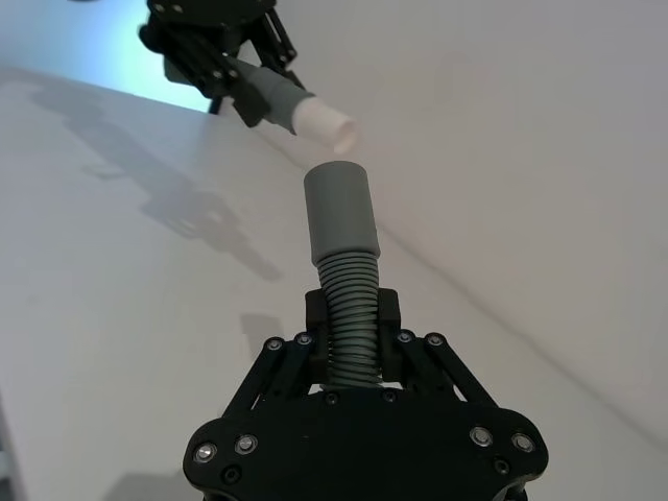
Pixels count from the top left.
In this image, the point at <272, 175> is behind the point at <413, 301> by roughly 0.135 m.
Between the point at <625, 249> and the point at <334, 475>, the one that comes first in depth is the point at <334, 475>.
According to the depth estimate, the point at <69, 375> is 0.222 m from the camera.
